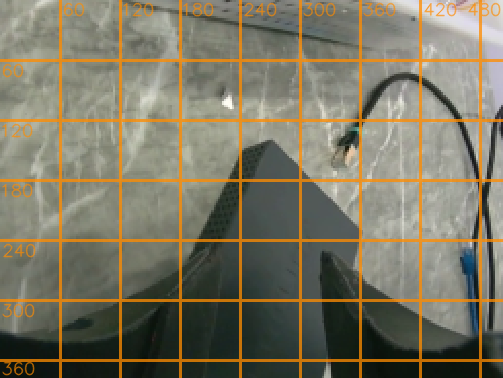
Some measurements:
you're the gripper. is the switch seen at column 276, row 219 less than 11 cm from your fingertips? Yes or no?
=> Yes.
